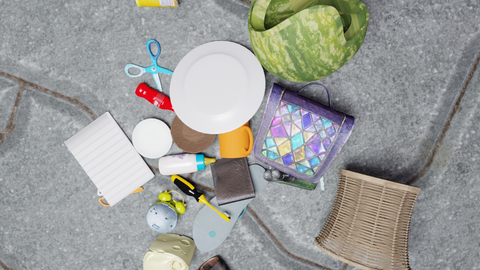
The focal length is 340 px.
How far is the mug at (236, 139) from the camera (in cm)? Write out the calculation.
Edges: (246, 122), (246, 156)
Real size across the view ≈ 8.5 cm
Size in the image = 156 - 122 = 34 px
Distance from the camera = focal length × real size / size in the image = 340 × 8.5 / 34 = 85.0 cm
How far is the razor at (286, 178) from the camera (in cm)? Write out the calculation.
Edges: (264, 172), (314, 189)
Real size across the view ≈ 13.7 cm
Size in the image = √((314 - 264)² + (189 - 172)²) = 53 px
Distance from the camera = focal length × real size / size in the image = 340 × 13.7 / 53 = 87.9 cm
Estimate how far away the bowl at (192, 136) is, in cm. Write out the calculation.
Edges: (171, 124), (211, 144)
Real size across the view ≈ 11.8 cm
Size in the image = √((211 - 171)² + (144 - 124)²) = 45 px
Distance from the camera = focal length × real size / size in the image = 340 × 11.8 / 45 = 89.2 cm
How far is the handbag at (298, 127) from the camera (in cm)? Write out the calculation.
Edges: (323, 85), (289, 175)
Real size across the view ≈ 23.3 cm
Size in the image = √((323 - 289)² + (175 - 85)²) = 96 px
Distance from the camera = focal length × real size / size in the image = 340 × 23.3 / 96 = 82.5 cm
